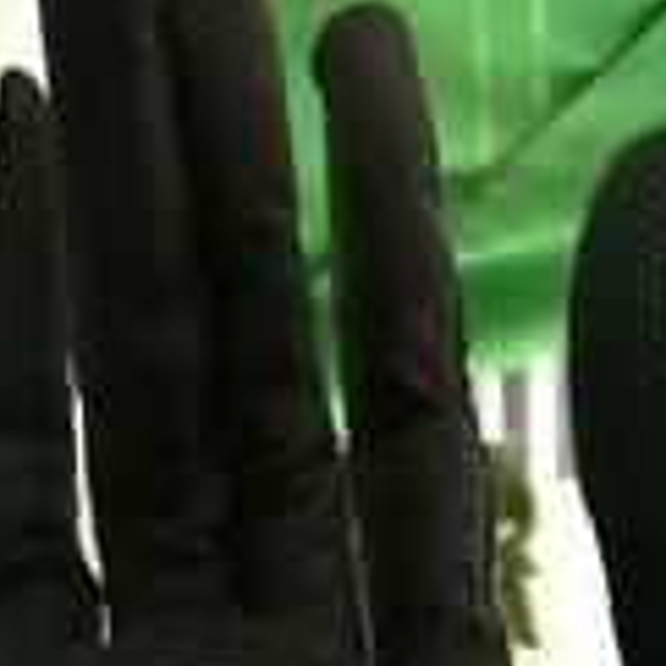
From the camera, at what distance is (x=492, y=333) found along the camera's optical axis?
5.138 feet

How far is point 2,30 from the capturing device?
24.3cm

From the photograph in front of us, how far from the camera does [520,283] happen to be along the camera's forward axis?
1535mm

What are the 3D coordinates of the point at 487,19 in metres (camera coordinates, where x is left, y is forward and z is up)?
(-0.318, 1.368, 0.373)

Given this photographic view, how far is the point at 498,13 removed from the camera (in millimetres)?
1365

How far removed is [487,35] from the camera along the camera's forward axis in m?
1.377

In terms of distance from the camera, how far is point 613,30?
136.3cm

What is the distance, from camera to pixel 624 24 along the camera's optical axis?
1.360m

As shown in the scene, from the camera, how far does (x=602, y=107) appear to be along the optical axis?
55.06 inches

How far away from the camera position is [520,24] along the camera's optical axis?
53.85 inches
